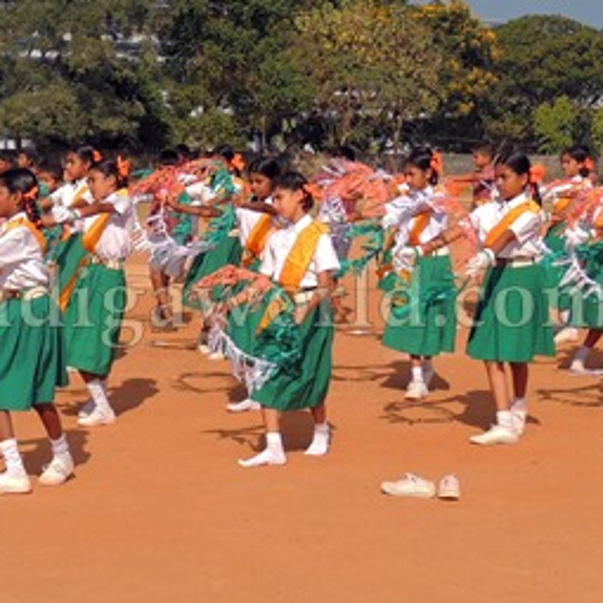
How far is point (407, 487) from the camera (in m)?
8.78
